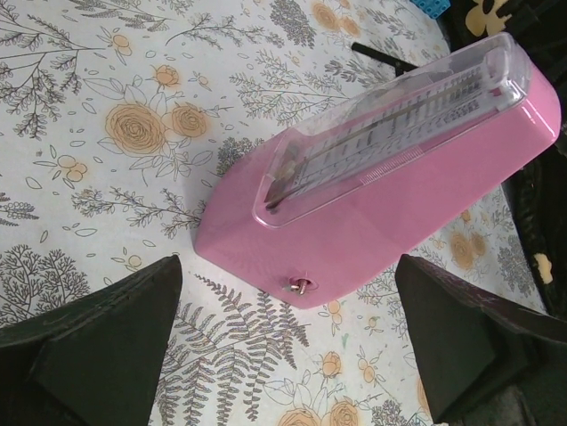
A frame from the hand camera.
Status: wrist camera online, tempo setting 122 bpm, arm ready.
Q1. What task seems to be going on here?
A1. Reaching to grasp the pink metronome

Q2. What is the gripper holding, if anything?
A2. Nothing

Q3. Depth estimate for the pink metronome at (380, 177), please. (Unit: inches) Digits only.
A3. 6.8

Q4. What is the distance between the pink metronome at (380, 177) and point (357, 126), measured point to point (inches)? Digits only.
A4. 1.8

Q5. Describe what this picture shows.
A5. A pink metronome with a clear cover lies on a floral-patterned cloth, with two dark gripper fingers open in the foreground.

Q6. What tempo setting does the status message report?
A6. 122 bpm

